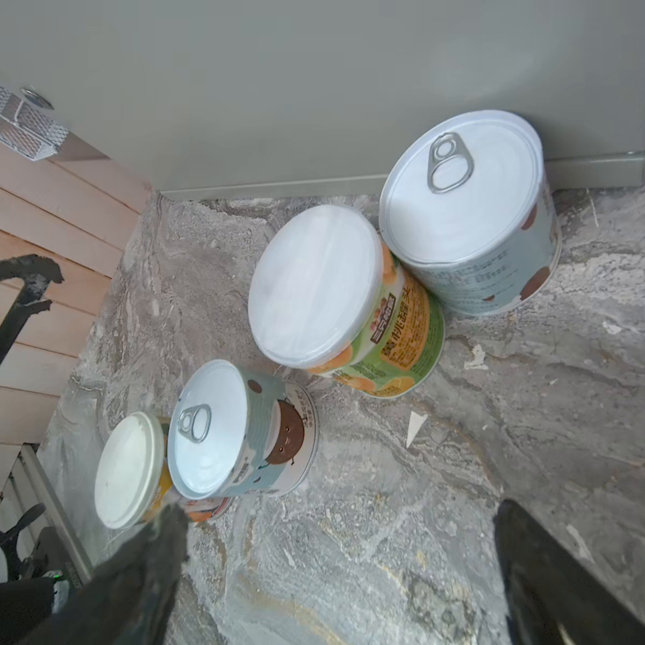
Operator: What advance is still needed to bring the fingertips level with the can at column 466, row 207, in millimetres?
Robot: 100 mm
Operator: How far from the tips of my gripper is the pale plastic lid at column 316, row 280, in millimetres?
Robot: 95 mm
Operator: lateral delta fingertips to the can at column 466, row 207
(in millimetres)
Robot: 60 mm right
